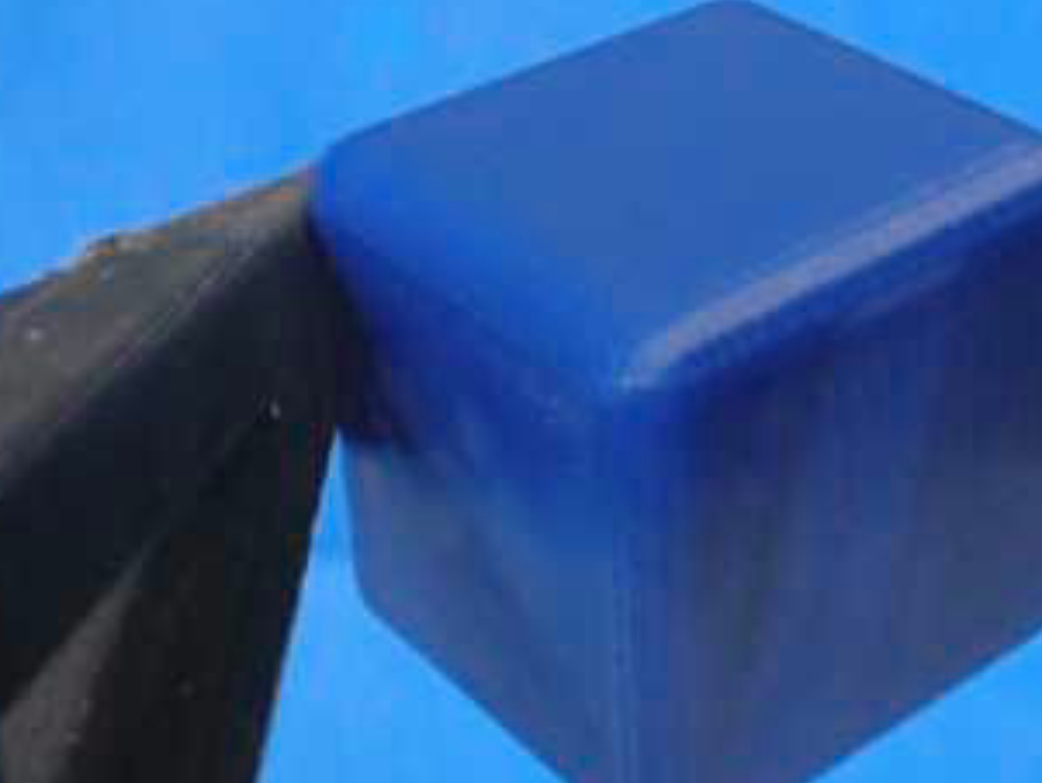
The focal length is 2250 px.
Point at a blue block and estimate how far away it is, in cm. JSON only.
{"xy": [718, 299], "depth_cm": 13.1}
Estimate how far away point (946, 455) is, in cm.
14.5
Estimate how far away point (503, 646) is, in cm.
14.9
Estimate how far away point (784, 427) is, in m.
0.133
